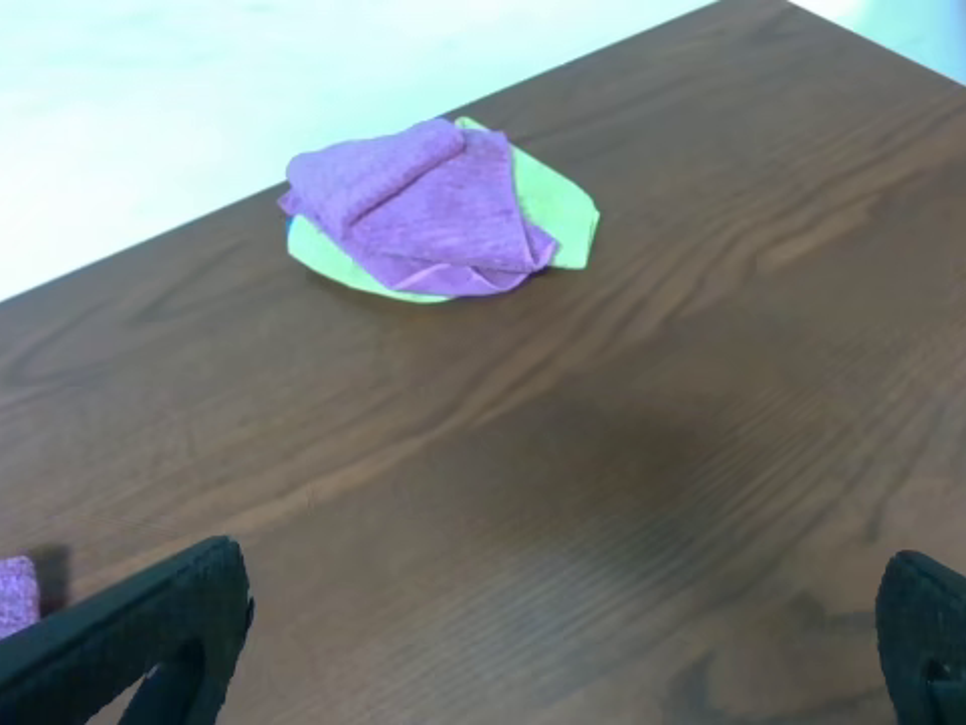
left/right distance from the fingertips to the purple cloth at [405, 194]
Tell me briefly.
About 108 millimeters to the left, I think.
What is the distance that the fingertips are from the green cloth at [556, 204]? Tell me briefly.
Something like 418 millimeters.
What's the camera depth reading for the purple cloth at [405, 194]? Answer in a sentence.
That's 452 millimeters.
